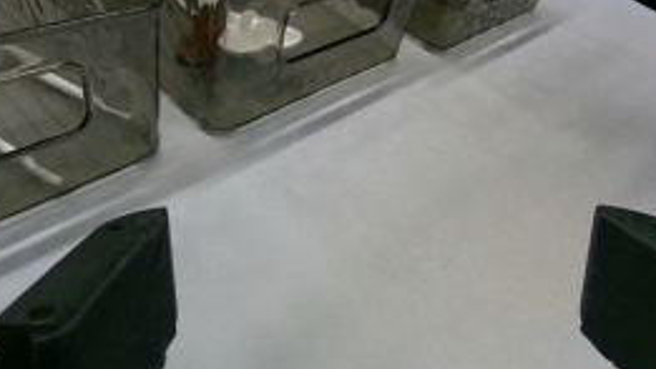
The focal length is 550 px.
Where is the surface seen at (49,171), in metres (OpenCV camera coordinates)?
(-0.107, -0.005, 0.210)

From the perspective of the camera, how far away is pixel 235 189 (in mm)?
247

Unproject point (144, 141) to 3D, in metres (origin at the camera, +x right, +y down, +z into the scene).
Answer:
(-0.080, -0.018, 0.238)

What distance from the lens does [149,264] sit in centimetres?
8.5

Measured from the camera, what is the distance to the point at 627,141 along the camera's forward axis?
13.53 inches

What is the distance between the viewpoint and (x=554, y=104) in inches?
14.04

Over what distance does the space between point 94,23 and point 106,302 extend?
5.55 inches

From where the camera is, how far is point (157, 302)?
0.087 metres

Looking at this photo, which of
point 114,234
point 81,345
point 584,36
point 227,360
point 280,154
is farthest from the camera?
point 584,36

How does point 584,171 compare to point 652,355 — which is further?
point 584,171

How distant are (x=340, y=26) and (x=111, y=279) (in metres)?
0.312

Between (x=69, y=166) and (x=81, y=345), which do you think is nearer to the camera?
(x=81, y=345)

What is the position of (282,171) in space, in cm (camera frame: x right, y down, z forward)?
(-2.1, -0.6, 26.1)

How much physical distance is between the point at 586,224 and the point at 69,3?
0.908 feet

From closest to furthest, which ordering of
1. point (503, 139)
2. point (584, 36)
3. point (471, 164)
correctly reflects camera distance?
1. point (471, 164)
2. point (503, 139)
3. point (584, 36)

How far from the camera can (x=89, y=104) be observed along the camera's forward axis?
20.4 cm

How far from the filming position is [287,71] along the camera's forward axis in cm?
27.3

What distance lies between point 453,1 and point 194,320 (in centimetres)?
25.8

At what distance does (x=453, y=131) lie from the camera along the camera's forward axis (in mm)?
312

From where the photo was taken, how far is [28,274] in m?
0.196

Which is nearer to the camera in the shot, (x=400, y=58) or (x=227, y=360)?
(x=227, y=360)

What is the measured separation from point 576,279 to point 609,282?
0.179m

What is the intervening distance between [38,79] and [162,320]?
22.2 centimetres
